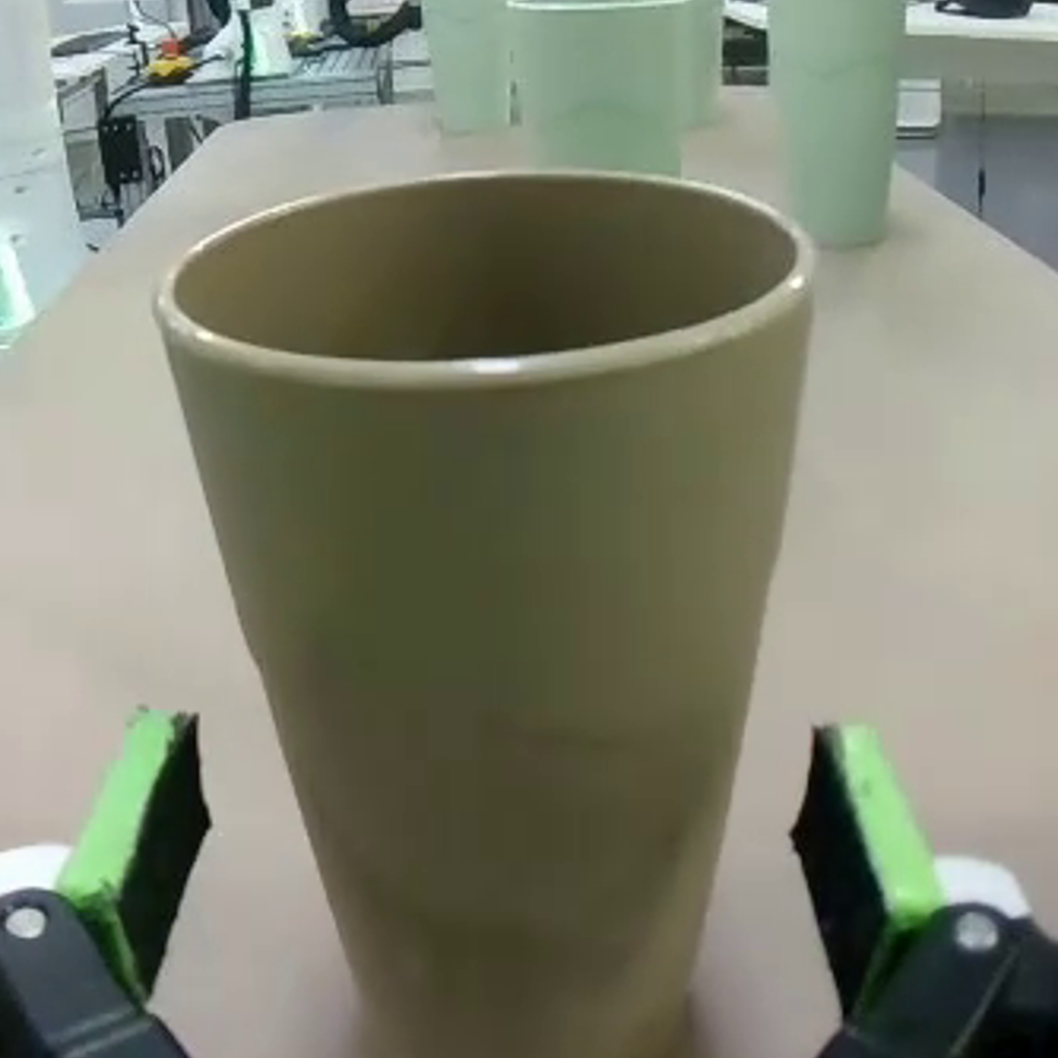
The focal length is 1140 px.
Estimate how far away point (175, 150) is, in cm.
282.8
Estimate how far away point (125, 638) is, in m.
0.35
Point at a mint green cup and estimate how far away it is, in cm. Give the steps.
Pixel: (600, 55)
Edge pixels: (517, 82), (682, 82)
Apparent size = 682 - 517 = 165 px
Physical size ≈ 7.6 cm
Depth = focal length × physical size / apparent size = 1140 × 7.6 / 165 = 52.5 cm
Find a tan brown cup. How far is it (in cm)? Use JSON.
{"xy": [495, 403], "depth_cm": 11.6}
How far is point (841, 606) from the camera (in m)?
0.33
